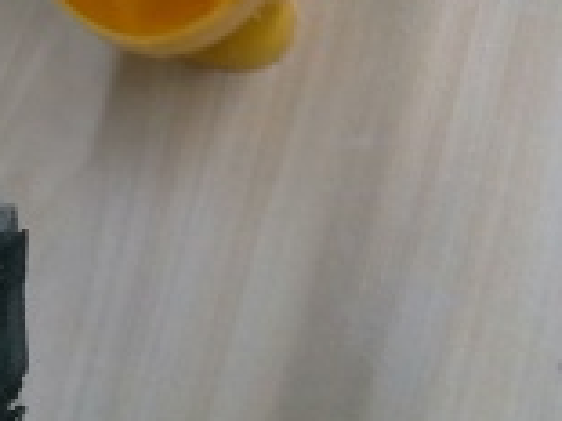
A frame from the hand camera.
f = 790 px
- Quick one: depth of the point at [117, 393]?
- ~19.3 cm
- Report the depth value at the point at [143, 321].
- ~19.8 cm
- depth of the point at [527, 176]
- ~20.1 cm
